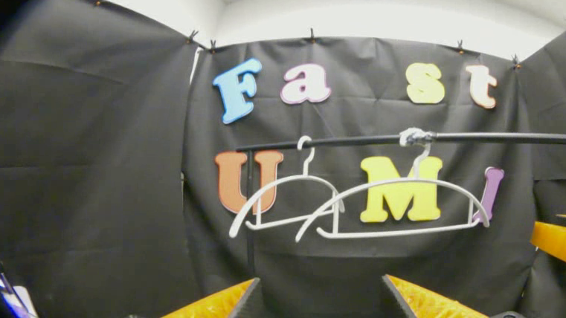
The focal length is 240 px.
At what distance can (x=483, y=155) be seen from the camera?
2.311 ft

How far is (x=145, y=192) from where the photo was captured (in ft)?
2.702

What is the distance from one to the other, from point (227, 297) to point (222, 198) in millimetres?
924

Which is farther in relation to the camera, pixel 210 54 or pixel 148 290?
pixel 210 54

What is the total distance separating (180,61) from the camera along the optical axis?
1.086 meters

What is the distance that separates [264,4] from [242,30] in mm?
394

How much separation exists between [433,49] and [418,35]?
0.464ft

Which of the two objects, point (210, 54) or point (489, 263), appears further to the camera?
point (210, 54)

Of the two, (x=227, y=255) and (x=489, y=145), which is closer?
(x=489, y=145)

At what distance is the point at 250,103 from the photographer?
1065 millimetres

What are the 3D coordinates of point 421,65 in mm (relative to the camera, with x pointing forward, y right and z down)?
(858, 590, -495)

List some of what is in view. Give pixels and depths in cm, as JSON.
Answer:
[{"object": "black rail", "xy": [444, 137], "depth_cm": 29.0}]

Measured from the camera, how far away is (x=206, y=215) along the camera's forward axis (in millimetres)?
996

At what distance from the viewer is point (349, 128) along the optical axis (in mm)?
930

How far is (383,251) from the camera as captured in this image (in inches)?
30.36

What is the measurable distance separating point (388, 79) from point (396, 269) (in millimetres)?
908

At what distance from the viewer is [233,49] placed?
1172 millimetres

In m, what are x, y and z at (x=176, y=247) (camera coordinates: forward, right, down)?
(0.869, -0.465, 0.404)
